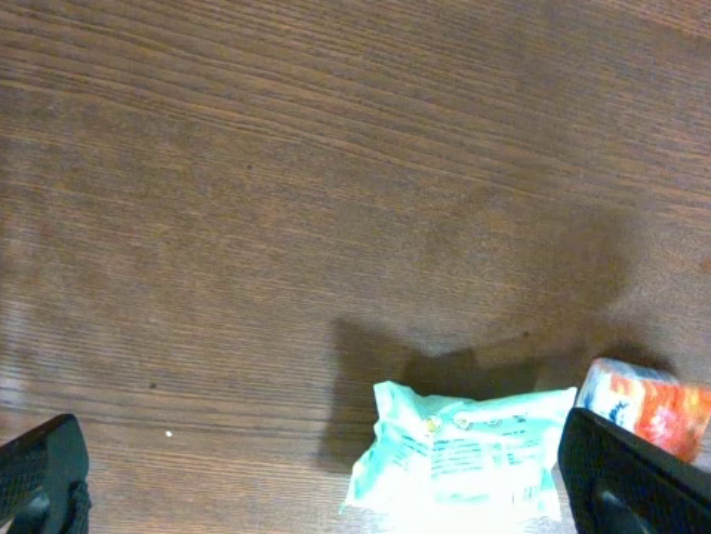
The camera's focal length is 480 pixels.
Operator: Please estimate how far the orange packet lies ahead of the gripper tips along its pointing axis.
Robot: approx. 0.148 m
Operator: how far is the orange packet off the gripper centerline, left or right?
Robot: 0.201 m right
